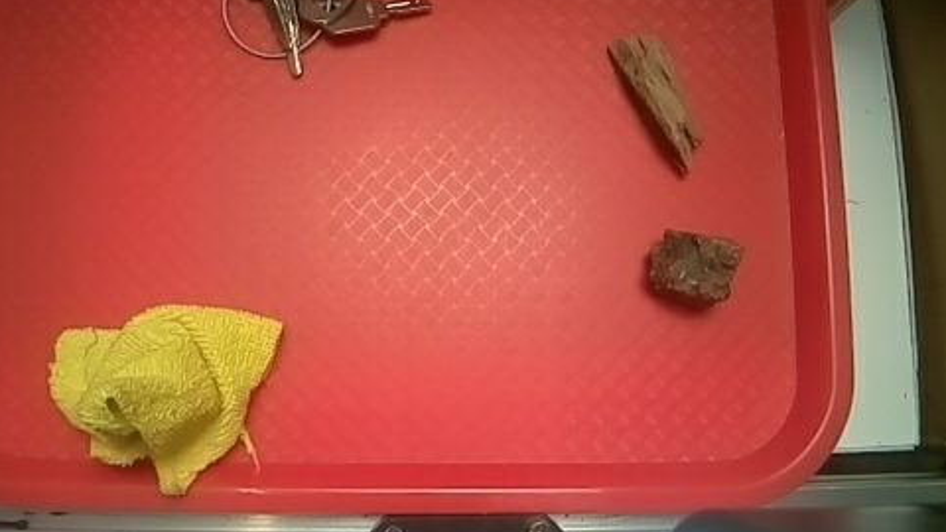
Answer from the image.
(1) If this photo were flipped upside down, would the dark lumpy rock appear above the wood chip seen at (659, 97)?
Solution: yes
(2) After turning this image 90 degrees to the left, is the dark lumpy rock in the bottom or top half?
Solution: top
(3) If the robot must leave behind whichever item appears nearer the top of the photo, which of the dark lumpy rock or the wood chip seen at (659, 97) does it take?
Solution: the dark lumpy rock
